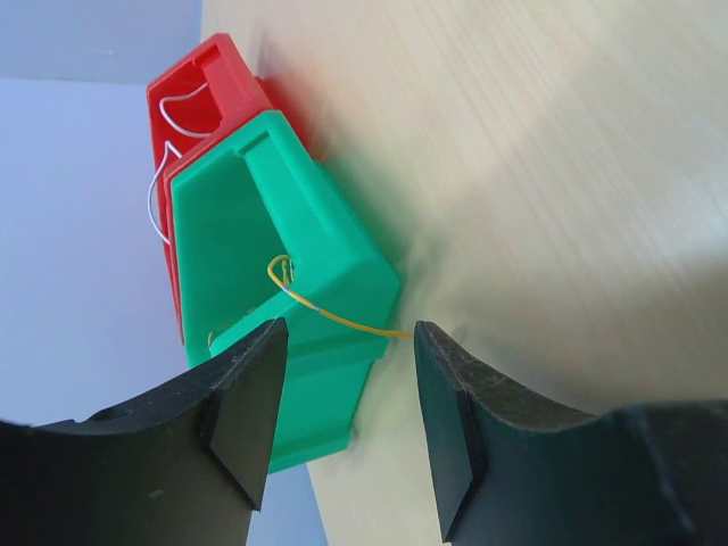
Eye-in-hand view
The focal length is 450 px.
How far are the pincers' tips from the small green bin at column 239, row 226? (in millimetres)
123
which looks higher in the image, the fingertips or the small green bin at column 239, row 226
the small green bin at column 239, row 226
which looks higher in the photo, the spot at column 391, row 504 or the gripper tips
the gripper tips
